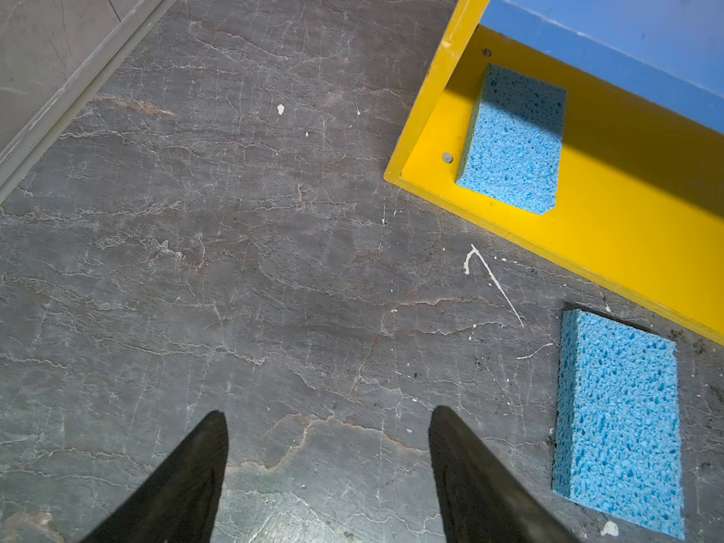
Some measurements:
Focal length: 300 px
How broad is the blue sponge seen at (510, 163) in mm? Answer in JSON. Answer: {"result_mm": 79}
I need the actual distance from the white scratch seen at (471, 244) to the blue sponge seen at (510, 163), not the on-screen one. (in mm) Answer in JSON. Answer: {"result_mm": 68}
